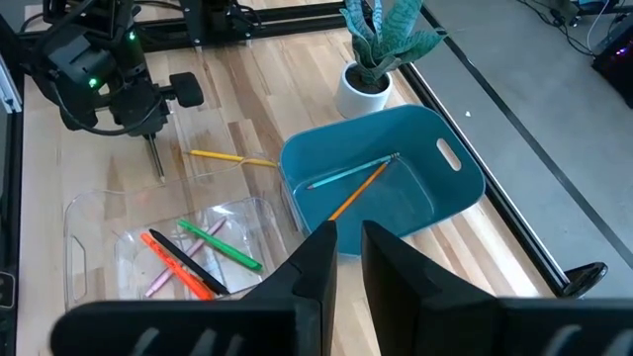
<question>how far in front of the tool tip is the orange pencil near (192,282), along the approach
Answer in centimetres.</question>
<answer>About 26.8 cm.</answer>
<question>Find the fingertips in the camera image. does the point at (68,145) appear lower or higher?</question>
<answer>In the camera image, the point at (68,145) appears higher than the fingertips.</answer>
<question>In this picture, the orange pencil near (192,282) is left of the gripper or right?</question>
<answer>It's left for the orange pencil near (192,282).</answer>
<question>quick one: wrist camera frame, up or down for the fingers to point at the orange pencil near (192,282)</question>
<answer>Direction: down.</answer>
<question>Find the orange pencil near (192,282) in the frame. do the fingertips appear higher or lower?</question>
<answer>The fingertips are higher in the frame.</answer>
